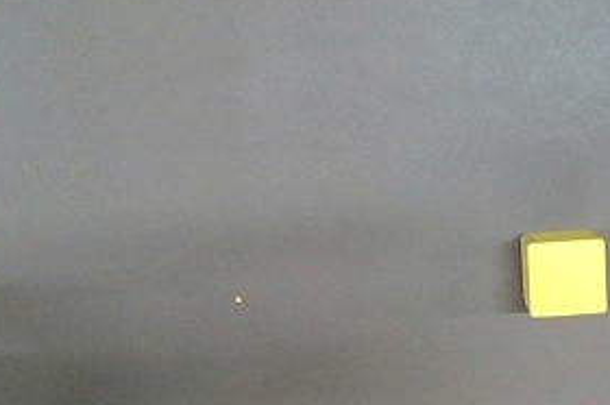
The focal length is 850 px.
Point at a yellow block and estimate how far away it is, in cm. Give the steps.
Location: (560, 264)
Opposite edges: (561, 231), (566, 314)
Size in the image = sqrt((566 - 561)^2 + (314 - 231)^2) = 83 px
True size: about 5.4 cm
Depth = focal length * true size / size in the image = 850 * 5.4 / 83 = 55.3 cm
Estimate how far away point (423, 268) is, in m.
0.591
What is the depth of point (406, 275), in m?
0.592
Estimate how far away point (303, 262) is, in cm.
59.2
